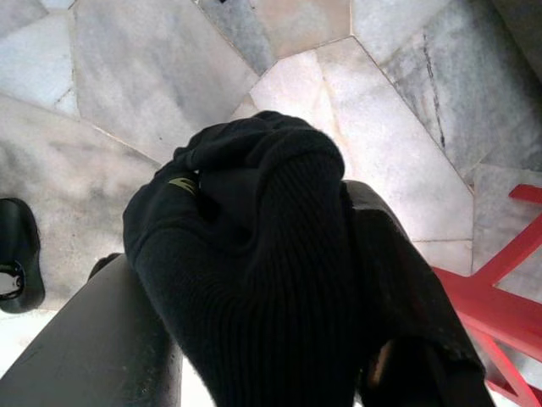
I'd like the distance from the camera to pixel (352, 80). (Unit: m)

0.663

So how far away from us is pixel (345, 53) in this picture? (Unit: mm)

657

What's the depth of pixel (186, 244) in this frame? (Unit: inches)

2.7

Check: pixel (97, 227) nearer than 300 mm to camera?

No.

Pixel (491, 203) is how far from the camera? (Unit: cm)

73.8

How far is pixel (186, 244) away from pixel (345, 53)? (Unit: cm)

67.3

